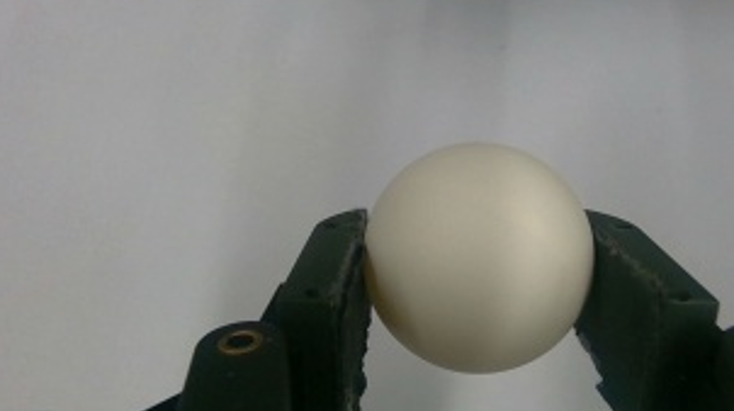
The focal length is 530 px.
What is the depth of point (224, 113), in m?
0.257
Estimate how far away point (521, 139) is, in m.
0.233
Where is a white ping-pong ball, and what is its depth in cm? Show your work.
Pixel: (477, 237)
Edge pixels: (478, 144), (478, 370)
Span in the image = 370 - 144 = 226 px
Real span ≈ 3.7 cm
Distance from the camera = focal length × real span / span in the image = 530 × 3.7 / 226 = 8.7 cm
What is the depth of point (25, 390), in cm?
22.0
